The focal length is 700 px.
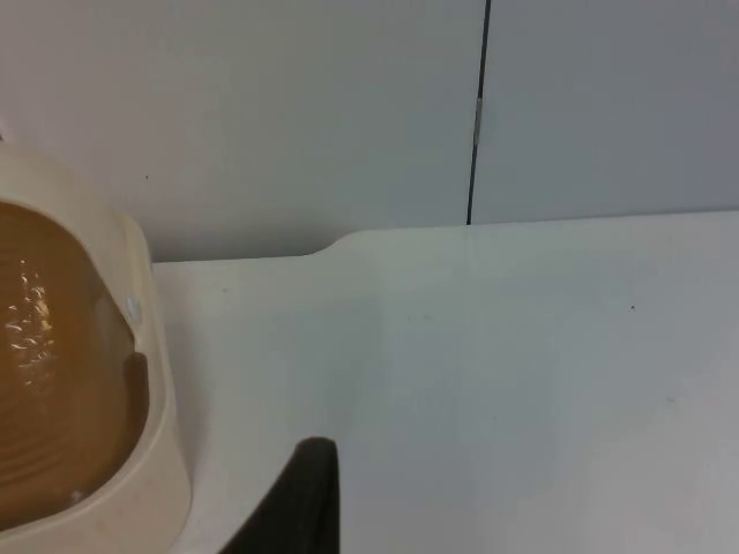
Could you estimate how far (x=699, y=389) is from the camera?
0.547 metres

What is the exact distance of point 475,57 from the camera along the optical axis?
0.539 m

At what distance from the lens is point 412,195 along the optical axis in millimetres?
647

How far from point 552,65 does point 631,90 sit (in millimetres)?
73

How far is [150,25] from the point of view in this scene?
51.2cm

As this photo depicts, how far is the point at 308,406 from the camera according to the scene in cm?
55.3

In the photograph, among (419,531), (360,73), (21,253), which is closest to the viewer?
(21,253)

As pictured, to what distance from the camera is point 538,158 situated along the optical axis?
61.9 cm

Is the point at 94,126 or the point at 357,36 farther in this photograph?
the point at 94,126

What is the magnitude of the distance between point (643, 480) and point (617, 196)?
275 millimetres

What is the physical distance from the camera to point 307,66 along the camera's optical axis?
0.541 metres

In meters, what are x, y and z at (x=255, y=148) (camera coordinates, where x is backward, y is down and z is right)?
(-0.600, -0.127, -0.096)

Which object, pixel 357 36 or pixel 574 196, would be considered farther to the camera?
pixel 574 196

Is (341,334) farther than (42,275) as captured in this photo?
Yes

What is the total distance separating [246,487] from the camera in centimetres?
51.2

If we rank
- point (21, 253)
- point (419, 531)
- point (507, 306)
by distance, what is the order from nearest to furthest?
point (21, 253)
point (419, 531)
point (507, 306)

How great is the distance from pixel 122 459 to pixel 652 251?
0.487m

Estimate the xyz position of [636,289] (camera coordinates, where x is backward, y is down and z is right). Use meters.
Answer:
(-0.615, -0.007, 0.233)

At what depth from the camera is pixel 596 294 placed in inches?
24.14

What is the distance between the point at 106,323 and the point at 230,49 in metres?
0.242

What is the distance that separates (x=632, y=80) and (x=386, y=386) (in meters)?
0.311

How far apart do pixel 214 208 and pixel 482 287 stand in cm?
25.6

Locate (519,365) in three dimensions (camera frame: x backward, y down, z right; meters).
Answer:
(-0.569, 0.055, 0.122)
